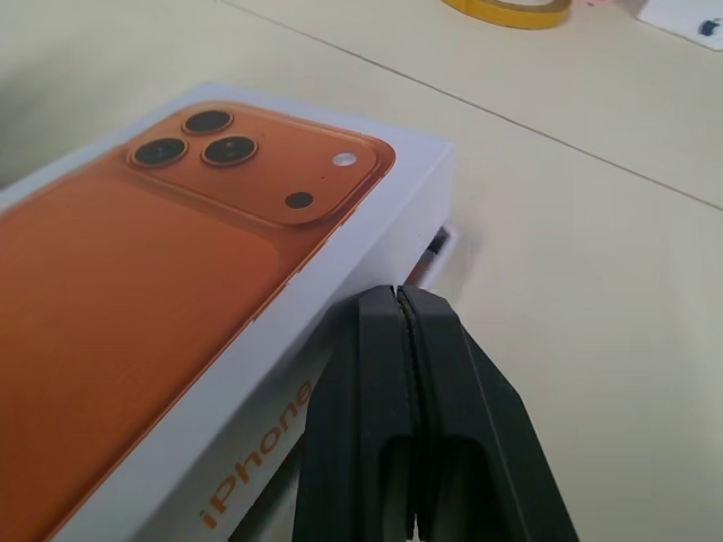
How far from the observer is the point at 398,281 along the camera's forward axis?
4.52 inches

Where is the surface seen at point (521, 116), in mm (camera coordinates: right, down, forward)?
(85, -79, 227)

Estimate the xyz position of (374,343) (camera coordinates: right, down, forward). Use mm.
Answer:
(3, 12, 72)

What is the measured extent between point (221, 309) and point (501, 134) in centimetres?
17.7

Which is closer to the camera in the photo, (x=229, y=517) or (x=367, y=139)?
(x=229, y=517)

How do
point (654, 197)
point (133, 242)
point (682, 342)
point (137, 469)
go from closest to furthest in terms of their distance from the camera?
point (137, 469) < point (133, 242) < point (682, 342) < point (654, 197)

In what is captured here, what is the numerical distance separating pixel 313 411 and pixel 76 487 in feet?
0.116

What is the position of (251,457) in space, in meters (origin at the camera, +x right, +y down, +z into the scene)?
(-0.018, 0.033, 0.078)

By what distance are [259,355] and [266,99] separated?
3.75 inches

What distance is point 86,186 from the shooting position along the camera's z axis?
113 millimetres

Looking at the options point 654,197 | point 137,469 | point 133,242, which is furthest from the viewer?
point 654,197

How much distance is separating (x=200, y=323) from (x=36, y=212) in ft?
0.199

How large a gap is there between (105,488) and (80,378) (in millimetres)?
21

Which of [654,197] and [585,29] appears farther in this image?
[585,29]

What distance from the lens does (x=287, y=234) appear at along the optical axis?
97 mm

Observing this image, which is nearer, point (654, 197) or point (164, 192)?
point (164, 192)

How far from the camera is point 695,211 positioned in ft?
0.649

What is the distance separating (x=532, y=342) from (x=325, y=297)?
8.5 cm

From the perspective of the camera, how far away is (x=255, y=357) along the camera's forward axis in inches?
2.97

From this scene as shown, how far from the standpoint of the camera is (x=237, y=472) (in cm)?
7.6

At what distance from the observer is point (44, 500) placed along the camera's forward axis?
0.062 m

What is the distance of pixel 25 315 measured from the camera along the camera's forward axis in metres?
0.085

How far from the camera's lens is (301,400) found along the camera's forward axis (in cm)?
8.7
